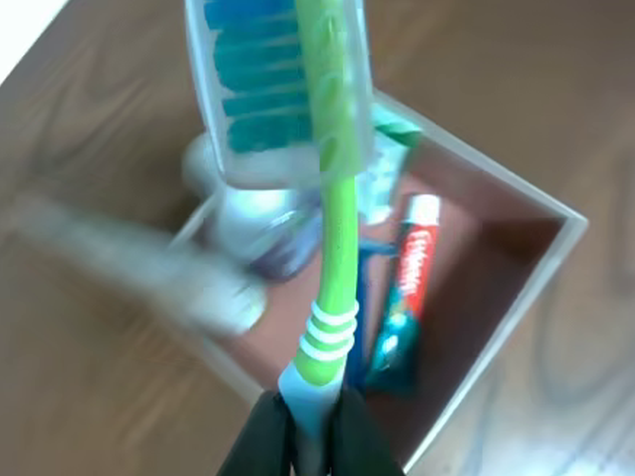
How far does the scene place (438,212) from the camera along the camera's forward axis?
0.373 m

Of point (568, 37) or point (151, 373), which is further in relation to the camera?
point (568, 37)

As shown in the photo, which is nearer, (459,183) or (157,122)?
(459,183)

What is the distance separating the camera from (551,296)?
1.142 feet

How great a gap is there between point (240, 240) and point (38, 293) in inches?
9.53

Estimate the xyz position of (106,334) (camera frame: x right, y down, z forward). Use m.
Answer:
(-0.177, 0.081, 0.386)

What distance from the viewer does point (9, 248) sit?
0.420 metres

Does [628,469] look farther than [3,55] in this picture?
No

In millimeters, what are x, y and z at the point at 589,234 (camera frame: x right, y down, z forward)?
(201, -2, 356)

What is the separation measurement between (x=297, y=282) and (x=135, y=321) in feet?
0.459

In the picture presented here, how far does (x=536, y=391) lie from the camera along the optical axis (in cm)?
33.3

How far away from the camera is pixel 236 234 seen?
0.276 metres

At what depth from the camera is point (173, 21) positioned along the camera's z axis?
461 mm

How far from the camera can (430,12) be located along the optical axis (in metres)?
0.423

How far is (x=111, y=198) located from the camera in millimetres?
419

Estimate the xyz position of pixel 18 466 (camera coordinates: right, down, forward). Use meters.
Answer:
(-0.244, 0.186, 0.367)

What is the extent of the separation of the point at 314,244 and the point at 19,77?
1.202ft

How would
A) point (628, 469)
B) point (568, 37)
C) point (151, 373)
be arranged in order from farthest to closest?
point (568, 37), point (151, 373), point (628, 469)

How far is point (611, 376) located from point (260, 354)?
9.81 inches

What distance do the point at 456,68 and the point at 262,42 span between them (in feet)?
1.255

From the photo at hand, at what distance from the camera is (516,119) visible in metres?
0.387

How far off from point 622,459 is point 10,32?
625 mm

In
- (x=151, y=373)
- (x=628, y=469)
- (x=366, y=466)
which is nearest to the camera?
(x=366, y=466)
